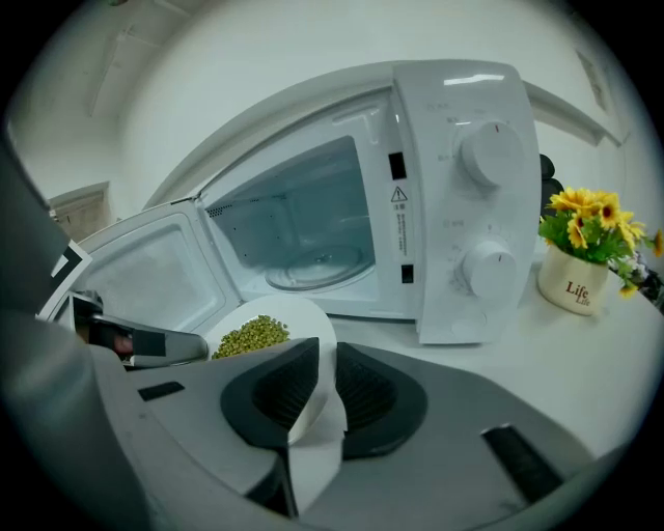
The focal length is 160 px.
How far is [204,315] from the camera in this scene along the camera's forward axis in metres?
0.238

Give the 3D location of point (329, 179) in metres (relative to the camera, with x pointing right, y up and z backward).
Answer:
(-0.001, 0.213, -0.368)

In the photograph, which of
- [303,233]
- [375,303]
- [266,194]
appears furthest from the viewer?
[303,233]

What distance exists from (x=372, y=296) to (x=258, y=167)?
0.210 metres

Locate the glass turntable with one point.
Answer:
(312,271)

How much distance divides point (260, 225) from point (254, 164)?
24.5 centimetres

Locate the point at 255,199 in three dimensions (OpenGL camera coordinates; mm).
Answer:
(-180, 156, -345)

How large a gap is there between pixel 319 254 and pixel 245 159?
0.845 ft

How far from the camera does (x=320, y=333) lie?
0.413ft

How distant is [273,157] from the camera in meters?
0.147

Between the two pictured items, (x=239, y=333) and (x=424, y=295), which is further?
(x=239, y=333)

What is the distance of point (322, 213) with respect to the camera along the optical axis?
426 mm

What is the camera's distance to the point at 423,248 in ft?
0.369

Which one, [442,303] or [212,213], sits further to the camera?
[212,213]

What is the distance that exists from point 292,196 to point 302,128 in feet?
1.085

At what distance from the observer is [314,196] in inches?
16.15

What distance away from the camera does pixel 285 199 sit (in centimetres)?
44.1

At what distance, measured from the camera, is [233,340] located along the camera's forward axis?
13.8cm

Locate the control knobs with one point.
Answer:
(488,155)
